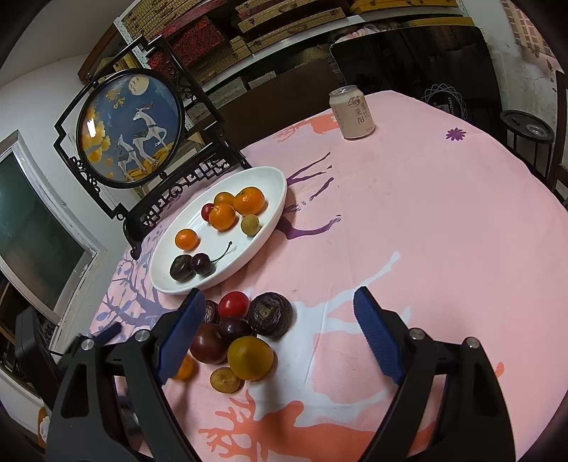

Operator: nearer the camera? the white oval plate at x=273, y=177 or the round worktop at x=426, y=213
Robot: That would be the round worktop.
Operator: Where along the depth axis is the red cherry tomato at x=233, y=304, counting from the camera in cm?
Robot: It's roughly 19.5 cm from the lens.
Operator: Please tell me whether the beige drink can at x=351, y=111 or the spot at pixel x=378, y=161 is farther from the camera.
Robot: The beige drink can at x=351, y=111.
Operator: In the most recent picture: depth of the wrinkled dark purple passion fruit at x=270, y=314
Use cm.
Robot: Close to 17.3 cm.
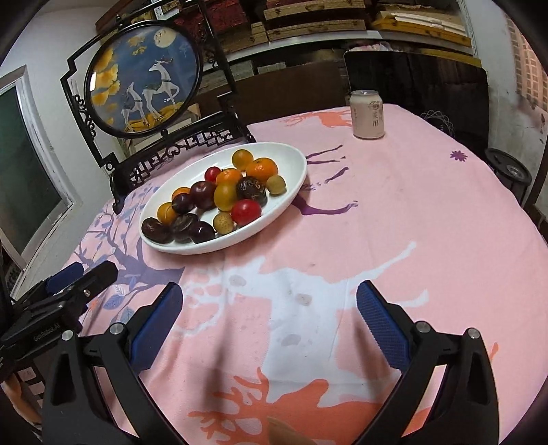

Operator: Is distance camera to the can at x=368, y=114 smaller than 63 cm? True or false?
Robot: True.
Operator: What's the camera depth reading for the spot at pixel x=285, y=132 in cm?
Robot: The camera is 47.1 cm from the spot at pixel x=285, y=132.
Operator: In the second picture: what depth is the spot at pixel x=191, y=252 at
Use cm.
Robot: Approximately 20.2 cm.
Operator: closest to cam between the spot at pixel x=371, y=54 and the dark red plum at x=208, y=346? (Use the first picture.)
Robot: The dark red plum at x=208, y=346, I think.
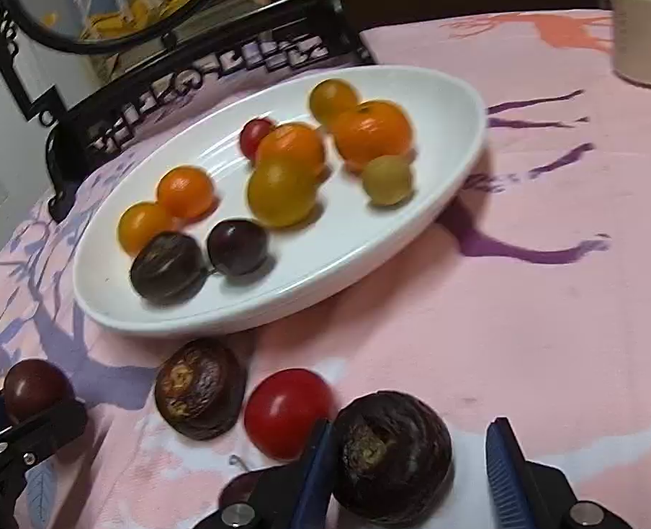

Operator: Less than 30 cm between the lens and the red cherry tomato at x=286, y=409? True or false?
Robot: True.
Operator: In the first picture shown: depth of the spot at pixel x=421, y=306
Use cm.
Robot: Somewhere near 13.0 cm.
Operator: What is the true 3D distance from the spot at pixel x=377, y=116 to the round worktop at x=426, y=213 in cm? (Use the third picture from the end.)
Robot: About 30.6 cm, straight-line.
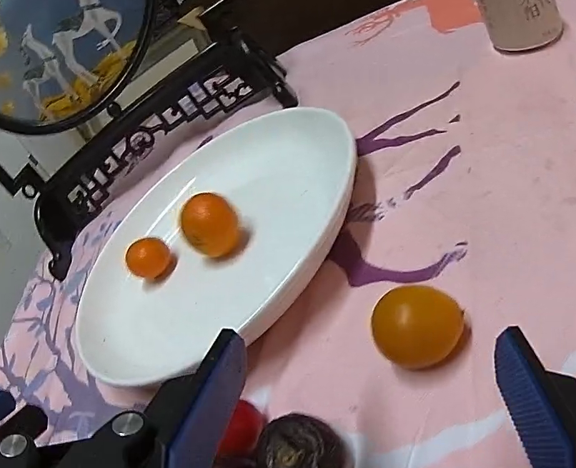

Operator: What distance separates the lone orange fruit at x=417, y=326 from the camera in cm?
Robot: The depth is 16.4 cm.
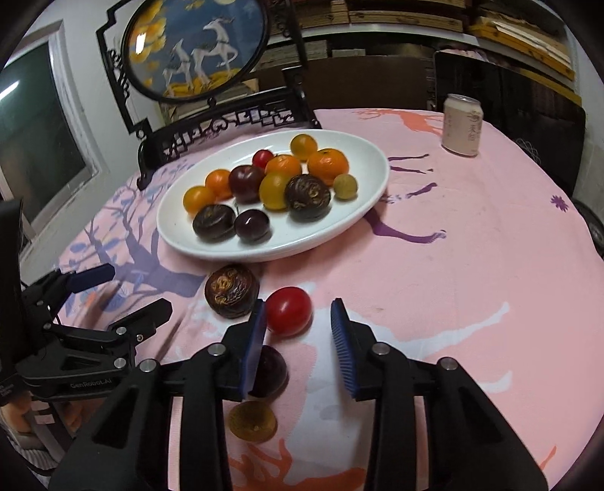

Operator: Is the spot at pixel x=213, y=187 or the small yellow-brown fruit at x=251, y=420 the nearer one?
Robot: Closer: the small yellow-brown fruit at x=251, y=420
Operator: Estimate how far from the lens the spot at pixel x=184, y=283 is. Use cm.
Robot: The depth is 19.0 cm.
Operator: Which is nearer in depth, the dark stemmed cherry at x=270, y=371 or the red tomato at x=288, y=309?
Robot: The dark stemmed cherry, it seems.
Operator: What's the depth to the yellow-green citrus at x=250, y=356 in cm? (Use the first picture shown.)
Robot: 14.1 cm, roughly.
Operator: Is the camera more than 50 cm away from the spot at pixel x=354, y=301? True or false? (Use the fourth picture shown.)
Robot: False.
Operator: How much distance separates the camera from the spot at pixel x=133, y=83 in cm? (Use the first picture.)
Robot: Close to 34.0 cm.
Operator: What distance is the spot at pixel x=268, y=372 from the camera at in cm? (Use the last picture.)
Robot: 10.8 cm, roughly.
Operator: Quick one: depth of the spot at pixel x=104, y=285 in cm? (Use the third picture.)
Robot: 23.7 cm from the camera.
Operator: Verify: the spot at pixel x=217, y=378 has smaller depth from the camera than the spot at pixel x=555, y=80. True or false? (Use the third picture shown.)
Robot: True.
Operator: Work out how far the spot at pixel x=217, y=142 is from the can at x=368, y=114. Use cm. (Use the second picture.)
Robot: About 36.2 cm.
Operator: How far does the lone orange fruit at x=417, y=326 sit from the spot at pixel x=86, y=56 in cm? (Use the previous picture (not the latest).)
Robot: 49.2 cm or so.
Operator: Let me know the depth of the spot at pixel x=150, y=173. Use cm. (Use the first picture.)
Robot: The depth is 47.0 cm.
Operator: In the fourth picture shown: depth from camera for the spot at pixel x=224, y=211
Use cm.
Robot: Its depth is about 30.7 cm.
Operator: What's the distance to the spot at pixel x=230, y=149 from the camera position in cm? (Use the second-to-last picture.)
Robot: That's 40.3 cm.
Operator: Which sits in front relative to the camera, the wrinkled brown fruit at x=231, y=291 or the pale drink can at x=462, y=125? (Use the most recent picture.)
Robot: The closer one is the wrinkled brown fruit.
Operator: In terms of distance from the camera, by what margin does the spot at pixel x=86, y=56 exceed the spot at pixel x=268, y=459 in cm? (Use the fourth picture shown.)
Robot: Something like 29.2 cm.
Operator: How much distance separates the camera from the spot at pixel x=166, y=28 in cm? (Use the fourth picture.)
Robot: Around 120.7 cm.
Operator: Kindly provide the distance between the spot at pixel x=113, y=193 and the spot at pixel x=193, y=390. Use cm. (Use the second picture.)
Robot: Somewhere around 50.6 cm.
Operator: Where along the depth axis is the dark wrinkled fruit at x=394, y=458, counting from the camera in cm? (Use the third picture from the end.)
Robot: About 11.2 cm.
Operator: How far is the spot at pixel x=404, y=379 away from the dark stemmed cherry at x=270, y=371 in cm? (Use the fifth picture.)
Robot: About 7.2 cm apart.
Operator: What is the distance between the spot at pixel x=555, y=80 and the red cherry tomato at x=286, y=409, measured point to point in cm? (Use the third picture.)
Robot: Approximately 30.9 cm.
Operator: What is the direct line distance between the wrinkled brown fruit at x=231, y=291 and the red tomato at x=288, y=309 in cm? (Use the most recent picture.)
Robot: They're about 4.5 cm apart.
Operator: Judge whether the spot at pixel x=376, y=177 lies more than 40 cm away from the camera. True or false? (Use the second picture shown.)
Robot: False.
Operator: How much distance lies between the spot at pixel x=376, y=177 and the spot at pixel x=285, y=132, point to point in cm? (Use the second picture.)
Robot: Close to 28.7 cm.
